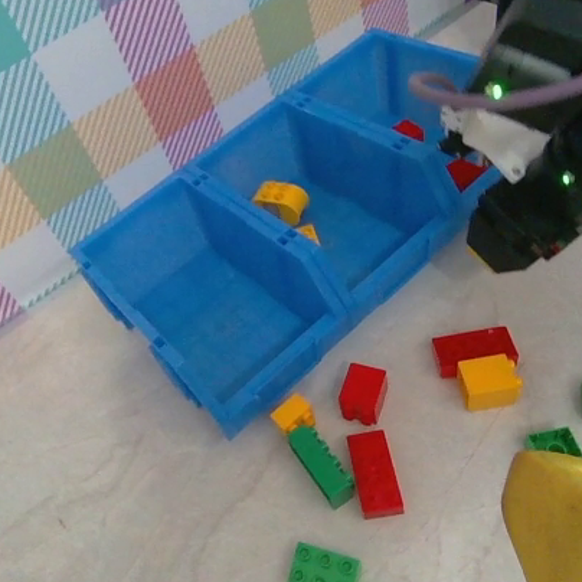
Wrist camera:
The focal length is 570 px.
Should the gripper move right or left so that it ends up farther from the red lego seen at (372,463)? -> left
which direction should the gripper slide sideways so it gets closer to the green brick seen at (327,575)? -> right
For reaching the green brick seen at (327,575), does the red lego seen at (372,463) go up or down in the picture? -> down
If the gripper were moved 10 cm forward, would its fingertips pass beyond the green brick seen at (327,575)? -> no
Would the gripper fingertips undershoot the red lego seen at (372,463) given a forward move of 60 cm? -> no
